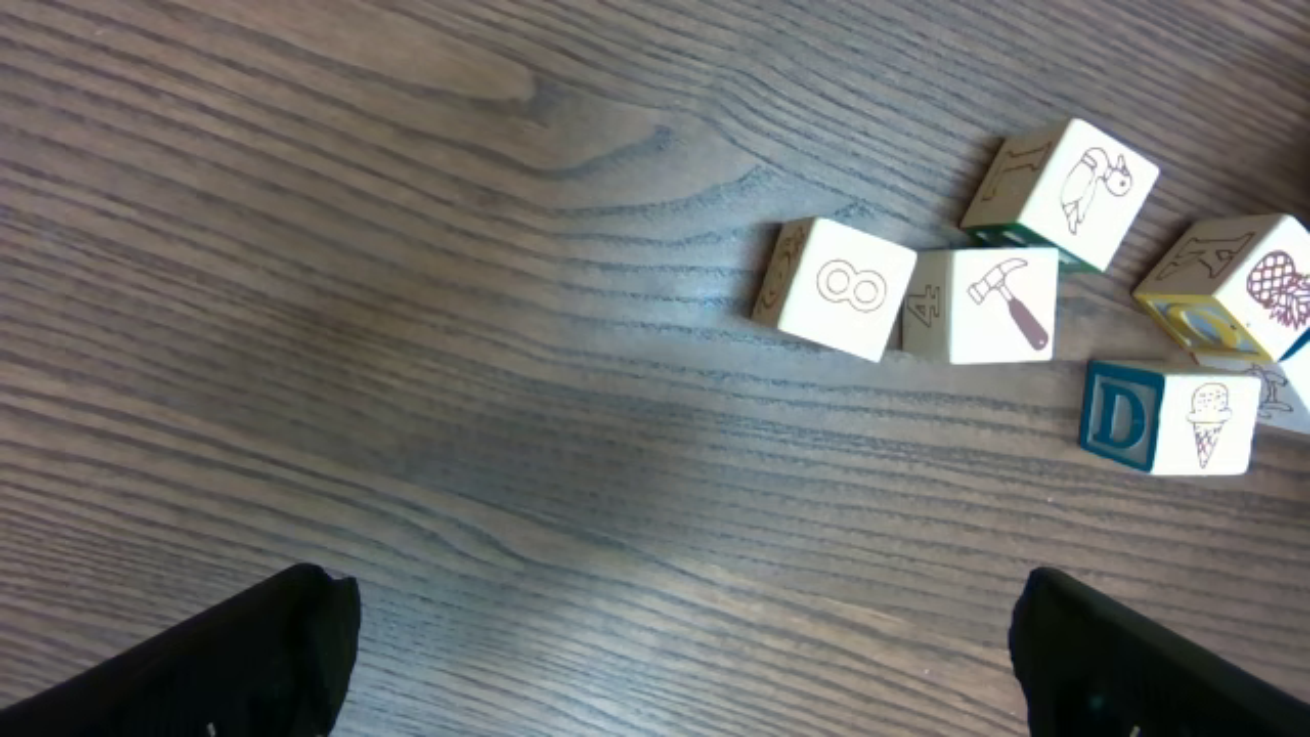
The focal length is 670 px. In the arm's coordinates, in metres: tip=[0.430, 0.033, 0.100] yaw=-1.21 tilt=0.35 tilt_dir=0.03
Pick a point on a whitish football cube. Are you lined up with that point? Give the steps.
Whitish football cube: at (840, 269)
Spot straight below the gripper: (612, 437)
Gap right in the picture: about 0.057 m
Gap up in the picture: about 0.050 m
Picture right, in the arm's axes = (cos(yaw), sin(yaw)) = (cos(-1.21), sin(-1.21)) = (0.353, -0.936)
Picture up, in the arm's axes = (-sin(yaw), cos(yaw)) = (0.936, 0.353)
Move = gap right * picture right + gap up * picture up = 0.057 * (0.353, -0.936) + 0.050 * (0.936, 0.353) = (0.067, -0.036) m
Target = tip + move = (0.430, 0.033) + (0.067, -0.036) = (0.497, -0.003) m
Distance to move = sqrt(0.067^2 + (-0.036)^2) = 0.076 m
Lined up (within 0.02 m)? 0.076 >= 0.02, so no
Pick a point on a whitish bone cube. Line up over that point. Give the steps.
Whitish bone cube: at (979, 299)
Spot straight below the gripper: (612, 437)
Gap right in the picture: about 0.097 m
Gap up in the picture: about 0.042 m
Picture right, in the arm's axes = (cos(yaw), sin(yaw)) = (cos(-1.21), sin(-1.21)) = (0.353, -0.936)
Picture up, in the arm's axes = (-sin(yaw), cos(yaw)) = (0.936, 0.353)
Move = gap right * picture right + gap up * picture up = 0.097 * (0.353, -0.936) + 0.042 * (0.936, 0.353) = (0.074, -0.076) m
Target = tip + move = (0.430, 0.033) + (0.074, -0.076) = (0.504, -0.043) m
Distance to move = sqrt(0.074^2 + (-0.076)^2) = 0.106 m
Already lined up (within 0.02 m)? 0.106 >= 0.02, so no
